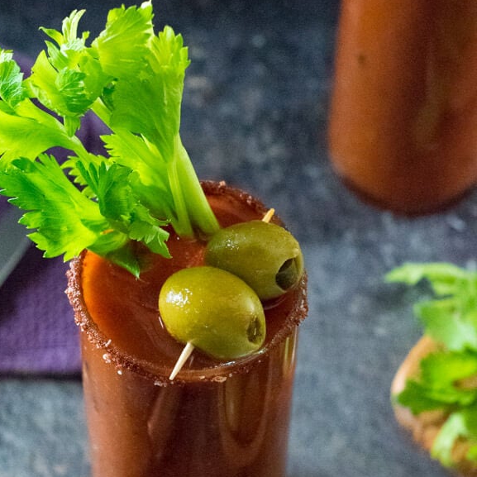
Compute the depth of the celery bunch garnish seen at 131,150 in camera coordinates. No need to be exact. About 18 in.
Distance between the green olive seen at 212,312 and the celery bunch garnish seen at 131,150 please
No need to be exact. About 2 in.
Estimate the camera's range to the cocktail pick seen at 190,345. No need to be exact. About 18 in.
Depth estimate for the seasoned salt rim seen at 184,373, please. No need to be exact. About 19 in.
I'd like the distance from the camera to the red tomato juice drink seen at 183,427. No need to be exact. About 19 in.
Which is the far one, pixel 407,342 or the green olive seen at 212,312? Pixel 407,342.
